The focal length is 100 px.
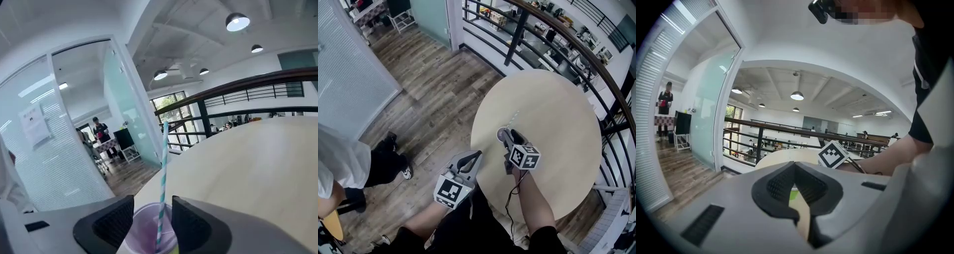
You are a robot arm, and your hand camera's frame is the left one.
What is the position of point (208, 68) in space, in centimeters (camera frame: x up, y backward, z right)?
(353.5, -542.0, 288.5)

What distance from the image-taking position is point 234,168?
0.21 m

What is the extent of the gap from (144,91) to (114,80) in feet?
2.35

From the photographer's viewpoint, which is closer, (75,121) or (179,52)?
(75,121)

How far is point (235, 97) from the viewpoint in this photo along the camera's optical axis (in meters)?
4.92

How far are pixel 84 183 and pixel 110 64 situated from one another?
6.070 ft

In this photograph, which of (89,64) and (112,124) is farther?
(112,124)

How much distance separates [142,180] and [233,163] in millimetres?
1696

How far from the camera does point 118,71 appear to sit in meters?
1.40

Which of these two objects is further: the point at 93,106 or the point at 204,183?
the point at 93,106

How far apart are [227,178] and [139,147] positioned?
1.97m

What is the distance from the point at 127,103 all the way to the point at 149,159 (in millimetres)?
1114

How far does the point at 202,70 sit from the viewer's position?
4.76 m

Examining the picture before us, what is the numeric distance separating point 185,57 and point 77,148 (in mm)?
5552

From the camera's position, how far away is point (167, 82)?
476.0 centimetres

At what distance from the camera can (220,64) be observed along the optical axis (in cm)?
478.7

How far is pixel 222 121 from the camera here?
723.9 centimetres

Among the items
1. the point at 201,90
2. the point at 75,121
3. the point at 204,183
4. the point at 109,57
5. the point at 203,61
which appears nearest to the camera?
the point at 204,183

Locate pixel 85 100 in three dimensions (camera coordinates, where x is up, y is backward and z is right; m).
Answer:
(1.059, -3.151, -2.644)

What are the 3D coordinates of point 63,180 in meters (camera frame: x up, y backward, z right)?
(-0.611, -0.806, -1.156)

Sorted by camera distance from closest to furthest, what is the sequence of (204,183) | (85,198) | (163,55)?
1. (204,183)
2. (85,198)
3. (163,55)

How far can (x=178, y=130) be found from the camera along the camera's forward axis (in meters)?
6.15

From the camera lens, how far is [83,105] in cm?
312.1
